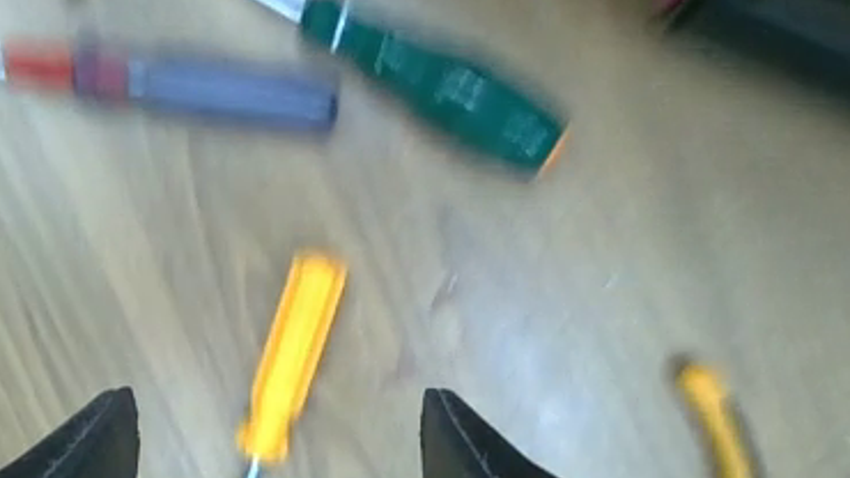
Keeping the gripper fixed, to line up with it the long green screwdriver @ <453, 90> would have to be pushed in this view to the left.
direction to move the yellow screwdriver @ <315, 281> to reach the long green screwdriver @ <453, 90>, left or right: right
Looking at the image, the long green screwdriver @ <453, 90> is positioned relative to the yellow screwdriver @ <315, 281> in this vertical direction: up.
